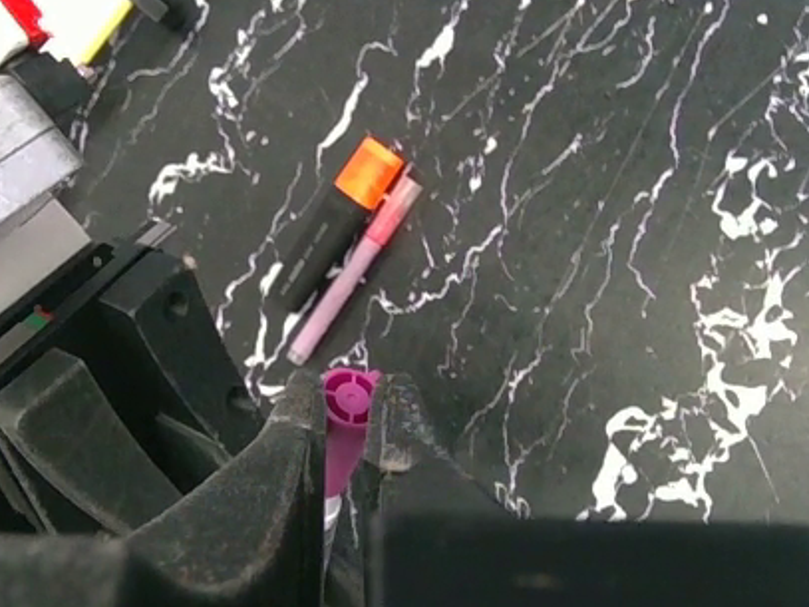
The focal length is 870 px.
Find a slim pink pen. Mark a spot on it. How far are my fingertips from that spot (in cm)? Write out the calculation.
Where the fingertips would meet: at (355, 392), depth ≈ 14.9 cm
Slim pink pen: at (402, 196), depth ≈ 47.0 cm
Ahead = object depth − fingertip depth = 47.0 − 14.9 = 32.1 cm
Right of the fingertips ≈ 0.9 cm
Down from the fingertips ≈ -6.9 cm
Distance = √(ahead² + right² + down²) = √(32.1² + 0.9² + (-6.9)²) = 32.8 cm
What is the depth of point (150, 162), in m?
0.555
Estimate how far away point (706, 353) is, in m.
0.403
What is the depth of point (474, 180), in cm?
46.5
